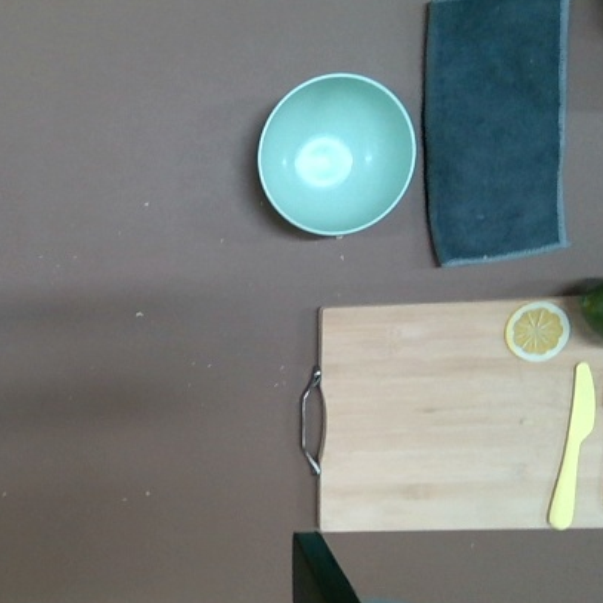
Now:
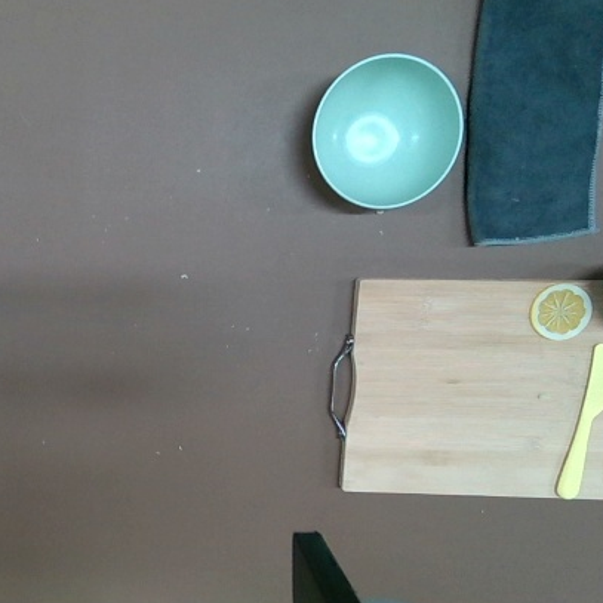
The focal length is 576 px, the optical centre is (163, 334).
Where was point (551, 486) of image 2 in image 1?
[543, 516]
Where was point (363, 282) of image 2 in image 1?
[326, 310]
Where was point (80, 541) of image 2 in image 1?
[49, 597]
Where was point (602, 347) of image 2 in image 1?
[584, 366]
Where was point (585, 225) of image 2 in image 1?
[556, 240]
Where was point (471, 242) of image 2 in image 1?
[437, 263]
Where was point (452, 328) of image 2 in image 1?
[424, 354]
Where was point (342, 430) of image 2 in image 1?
[316, 467]
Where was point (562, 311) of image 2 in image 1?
[538, 331]
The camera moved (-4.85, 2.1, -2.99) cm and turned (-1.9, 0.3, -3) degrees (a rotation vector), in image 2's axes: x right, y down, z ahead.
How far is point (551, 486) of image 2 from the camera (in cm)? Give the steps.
In image 1: (543, 516)
Lens distortion: small
With the camera's turn undone = (543, 516) rotated by (1.9, -0.3, 3) degrees = (525, 514)
Parallax in y = 514 - 486 = 28 px
Pixels from centre = 514 - 334 = 180 px
Depth = (focal length · move down - pixels from centre · move ahead) / parallax = (576 · 2.1 - 180 · (-2.99)) / 28 = (1209.6 - (-538.2)) / 28 = 1747.8 / 28 = 62.4 cm
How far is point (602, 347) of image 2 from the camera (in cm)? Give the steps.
In image 1: (584, 366)
Lens distortion: too large to triangulate
Estimated depth ≈ 58.7 cm
